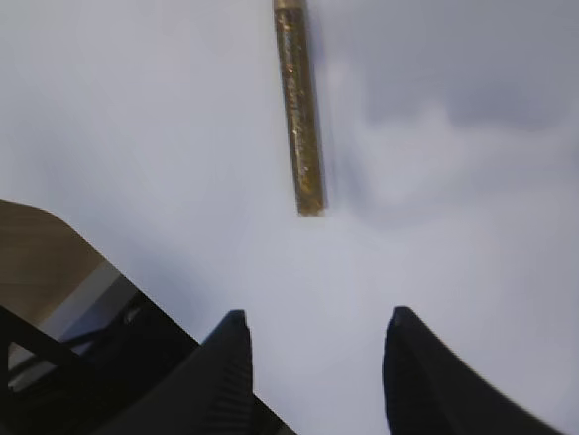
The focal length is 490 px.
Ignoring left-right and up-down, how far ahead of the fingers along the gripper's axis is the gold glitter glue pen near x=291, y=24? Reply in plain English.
To be level with the gold glitter glue pen, the gripper must still advance 143 mm.
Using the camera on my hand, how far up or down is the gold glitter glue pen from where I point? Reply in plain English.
The tool-frame vertical offset from the gripper line to the gold glitter glue pen comes out to 62 mm up.
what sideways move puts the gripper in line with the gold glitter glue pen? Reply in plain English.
Lining my fingers up with the gold glitter glue pen takes a sideways move of 7 mm to the left.
